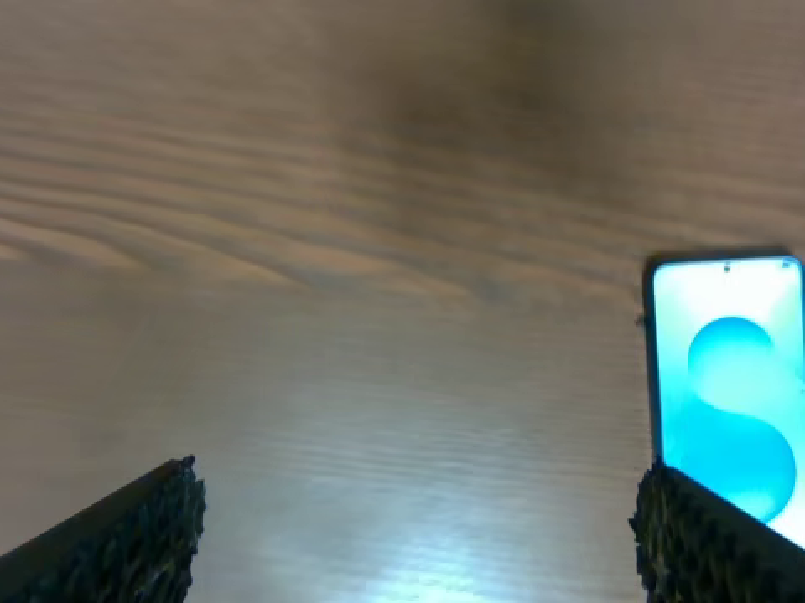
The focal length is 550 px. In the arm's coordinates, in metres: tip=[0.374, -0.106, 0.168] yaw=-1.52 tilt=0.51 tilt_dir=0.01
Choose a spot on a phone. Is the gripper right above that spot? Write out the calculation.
Phone: at (723, 295)
Going straight down, the gripper lands at: (413, 390)
Offset right in the picture ≈ 0.148 m
Offset up in the picture ≈ 0.048 m
Picture right, in the arm's axes = (cos(yaw), sin(yaw)) = (cos(-1.52), sin(-1.52)) = (0.051, -0.999)
Picture up, in the arm's axes = (-sin(yaw), cos(yaw)) = (0.999, 0.051)
Move = offset right · picture right + offset up · picture up = 0.148 · (0.051, -0.999) + 0.048 · (0.999, 0.051) = (0.056, -0.145) m
New position = tip + move = (0.374, -0.106) + (0.056, -0.145) = (0.430, -0.251) m
Distance to move = √(0.056² + (-0.145)²) = 0.155 m
Lined up (within 0.02 m)? 0.155 ≥ 0.02, so no
